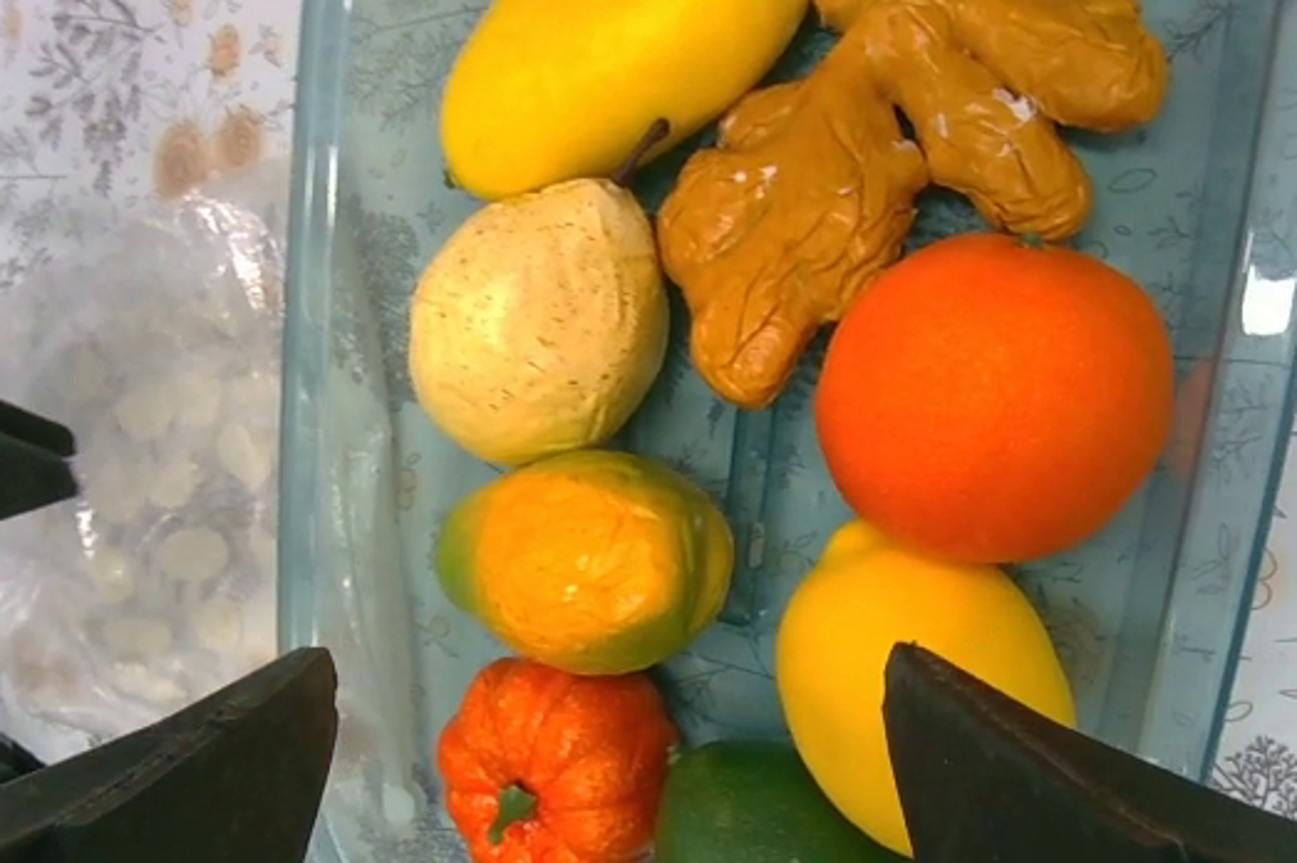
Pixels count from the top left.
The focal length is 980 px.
Question: For my lab report, what is the width of the orange-green fruit seen at (593, 556)?
(A) 0.042 meters (B) 0.072 meters
Answer: (B) 0.072 meters

Question: Do you know how wide the pale yellow fruit seen at (536, 318) is?
(A) 0.103 meters (B) 0.073 meters
Answer: (B) 0.073 meters

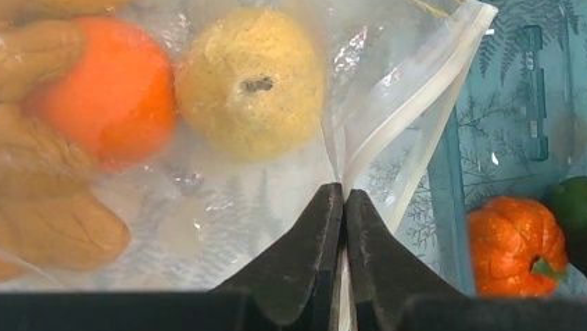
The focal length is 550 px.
Question: For my lab report, what is the width of the yellow fruit seen at (250, 79)?
(A) 0.068 meters (B) 0.546 meters (C) 0.272 meters (D) 0.136 meters
Answer: (A) 0.068 meters

